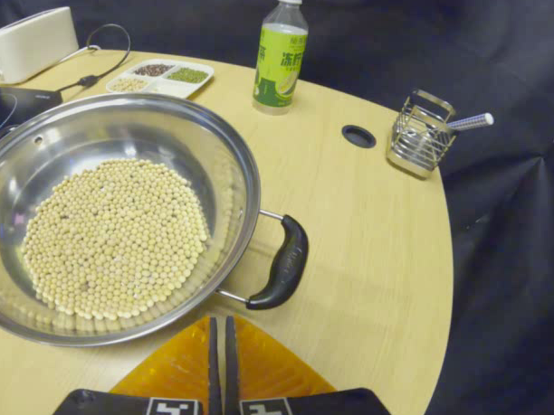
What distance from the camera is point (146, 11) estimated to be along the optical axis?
520 mm

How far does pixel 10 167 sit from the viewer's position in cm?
19.5

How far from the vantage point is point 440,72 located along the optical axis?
0.52 meters

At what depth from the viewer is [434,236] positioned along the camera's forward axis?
32.0cm

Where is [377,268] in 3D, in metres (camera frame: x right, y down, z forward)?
(0.104, 0.068, 0.278)

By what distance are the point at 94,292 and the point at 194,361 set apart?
138 mm

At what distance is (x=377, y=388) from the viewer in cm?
19.5

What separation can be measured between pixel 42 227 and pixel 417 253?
38.6cm

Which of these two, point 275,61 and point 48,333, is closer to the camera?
point 48,333

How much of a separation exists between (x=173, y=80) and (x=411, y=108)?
398 mm

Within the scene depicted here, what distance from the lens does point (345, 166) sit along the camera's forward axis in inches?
14.73

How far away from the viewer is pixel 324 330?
227mm

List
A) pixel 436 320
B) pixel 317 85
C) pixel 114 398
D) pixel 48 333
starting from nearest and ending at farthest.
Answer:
pixel 114 398 < pixel 48 333 < pixel 436 320 < pixel 317 85

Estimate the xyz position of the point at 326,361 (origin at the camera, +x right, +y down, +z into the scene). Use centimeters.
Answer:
(4.7, 14.2, 20.9)

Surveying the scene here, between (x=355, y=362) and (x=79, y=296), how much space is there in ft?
0.77

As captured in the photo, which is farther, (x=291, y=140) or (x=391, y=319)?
(x=291, y=140)

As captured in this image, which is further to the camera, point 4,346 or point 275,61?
point 275,61

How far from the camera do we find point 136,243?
0.721 feet

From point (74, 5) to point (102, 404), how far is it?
987 millimetres

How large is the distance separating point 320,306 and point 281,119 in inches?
12.08

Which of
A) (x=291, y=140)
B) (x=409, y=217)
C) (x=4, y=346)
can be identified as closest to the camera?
(x=4, y=346)

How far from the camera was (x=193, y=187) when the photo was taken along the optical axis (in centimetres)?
25.3

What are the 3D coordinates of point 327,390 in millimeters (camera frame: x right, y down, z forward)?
(21, 71, 82)
